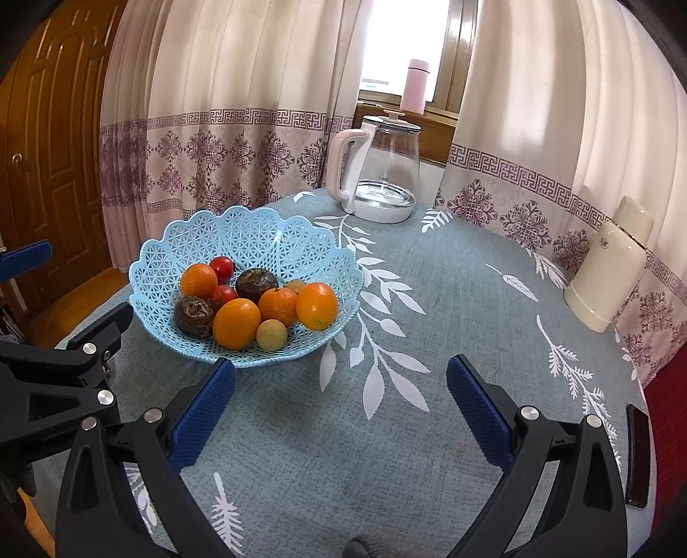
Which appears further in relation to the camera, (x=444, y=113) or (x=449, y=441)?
(x=444, y=113)

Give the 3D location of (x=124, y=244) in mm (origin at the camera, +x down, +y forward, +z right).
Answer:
(-220, 1113, -1226)

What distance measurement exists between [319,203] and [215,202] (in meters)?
0.49

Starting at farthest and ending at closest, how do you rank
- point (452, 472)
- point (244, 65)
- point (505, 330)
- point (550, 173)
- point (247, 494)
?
point (244, 65)
point (550, 173)
point (505, 330)
point (452, 472)
point (247, 494)

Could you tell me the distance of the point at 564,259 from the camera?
1.716 feet

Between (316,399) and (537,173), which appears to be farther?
(537,173)

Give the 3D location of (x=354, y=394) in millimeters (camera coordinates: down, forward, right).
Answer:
(88, 197, 11)

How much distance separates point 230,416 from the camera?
0.16 meters

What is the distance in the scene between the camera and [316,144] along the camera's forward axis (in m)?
0.62

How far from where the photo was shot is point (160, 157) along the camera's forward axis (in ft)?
2.85

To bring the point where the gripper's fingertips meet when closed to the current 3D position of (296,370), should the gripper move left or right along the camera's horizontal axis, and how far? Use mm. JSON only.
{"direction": "left", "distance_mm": 38}

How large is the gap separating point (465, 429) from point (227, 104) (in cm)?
90.9

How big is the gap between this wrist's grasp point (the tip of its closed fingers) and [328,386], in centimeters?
8.6

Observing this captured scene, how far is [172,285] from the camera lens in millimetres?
228

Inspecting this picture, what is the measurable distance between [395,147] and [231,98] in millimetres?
563

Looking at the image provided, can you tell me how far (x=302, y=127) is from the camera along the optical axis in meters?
0.61

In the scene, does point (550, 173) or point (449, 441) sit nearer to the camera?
point (449, 441)

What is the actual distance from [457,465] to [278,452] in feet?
0.43

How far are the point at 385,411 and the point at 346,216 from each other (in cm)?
36.7

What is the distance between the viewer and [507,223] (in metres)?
0.55

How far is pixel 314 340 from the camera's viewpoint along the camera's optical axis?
0.679 ft

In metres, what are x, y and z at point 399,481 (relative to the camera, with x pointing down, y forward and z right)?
(0.135, 0.140, 0.039)

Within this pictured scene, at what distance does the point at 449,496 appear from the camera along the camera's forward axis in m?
0.13

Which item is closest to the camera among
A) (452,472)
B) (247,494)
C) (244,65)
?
(247,494)

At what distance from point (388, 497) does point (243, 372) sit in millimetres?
144

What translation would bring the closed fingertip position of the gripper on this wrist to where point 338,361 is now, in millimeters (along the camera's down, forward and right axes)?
(31, 93, -4)

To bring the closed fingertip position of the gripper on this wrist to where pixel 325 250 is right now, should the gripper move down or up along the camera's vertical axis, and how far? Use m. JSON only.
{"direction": "up", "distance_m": 0.072}
